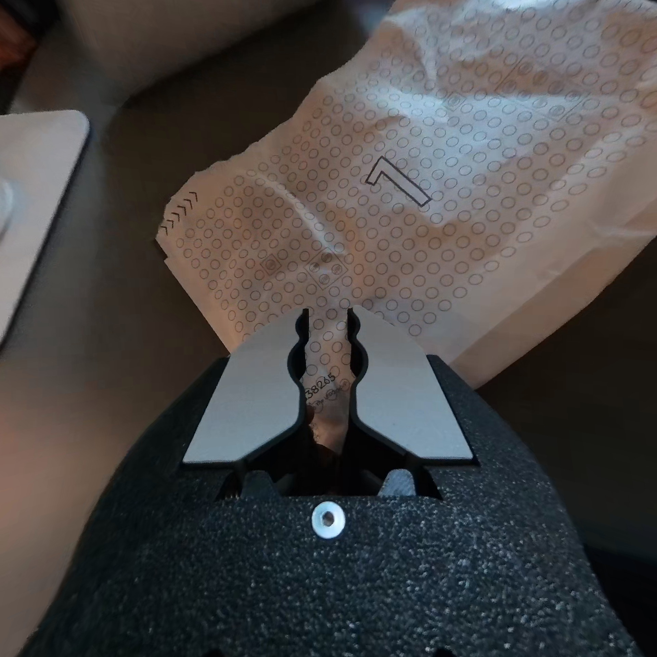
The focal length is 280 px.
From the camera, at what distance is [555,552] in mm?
48

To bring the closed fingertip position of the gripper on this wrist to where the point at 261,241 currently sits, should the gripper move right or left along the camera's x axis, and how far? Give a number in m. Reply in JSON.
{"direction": "left", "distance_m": 0.040}

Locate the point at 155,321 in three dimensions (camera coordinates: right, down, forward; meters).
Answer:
(-0.109, -0.005, 0.174)

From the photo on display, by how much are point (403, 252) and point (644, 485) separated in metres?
0.133

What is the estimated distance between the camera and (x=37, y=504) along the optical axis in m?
0.164

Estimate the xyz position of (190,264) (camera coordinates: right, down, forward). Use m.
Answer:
(-0.089, -0.041, 0.177)

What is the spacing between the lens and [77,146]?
0.227m

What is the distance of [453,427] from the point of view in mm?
70

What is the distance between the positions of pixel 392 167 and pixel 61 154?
274 millimetres

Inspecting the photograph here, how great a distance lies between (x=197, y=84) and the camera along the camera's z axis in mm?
215

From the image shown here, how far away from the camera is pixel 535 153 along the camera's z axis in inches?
5.06

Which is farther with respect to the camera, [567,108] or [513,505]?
[567,108]

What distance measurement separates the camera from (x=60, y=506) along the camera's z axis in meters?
0.160

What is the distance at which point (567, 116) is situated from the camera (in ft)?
0.419

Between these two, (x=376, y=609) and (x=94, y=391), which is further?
(x=94, y=391)

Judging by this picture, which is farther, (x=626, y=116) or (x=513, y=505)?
(x=626, y=116)

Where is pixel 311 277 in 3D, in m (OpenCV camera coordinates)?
(-0.010, -0.029, 0.154)

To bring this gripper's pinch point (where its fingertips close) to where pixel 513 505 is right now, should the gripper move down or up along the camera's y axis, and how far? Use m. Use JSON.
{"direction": "down", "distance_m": 0.044}

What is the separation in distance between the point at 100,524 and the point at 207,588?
0.028 metres

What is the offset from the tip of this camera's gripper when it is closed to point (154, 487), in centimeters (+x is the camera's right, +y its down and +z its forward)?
(-3.7, 4.3, -8.5)

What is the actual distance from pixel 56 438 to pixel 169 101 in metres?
0.256

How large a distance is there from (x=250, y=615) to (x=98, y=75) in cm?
39.1

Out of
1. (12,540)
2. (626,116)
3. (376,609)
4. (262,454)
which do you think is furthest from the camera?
(12,540)

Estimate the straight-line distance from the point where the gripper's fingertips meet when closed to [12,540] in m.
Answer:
0.230

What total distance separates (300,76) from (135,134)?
137mm

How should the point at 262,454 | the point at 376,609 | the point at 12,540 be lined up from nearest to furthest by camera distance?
the point at 376,609 < the point at 262,454 < the point at 12,540

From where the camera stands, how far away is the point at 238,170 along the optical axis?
0.176 meters
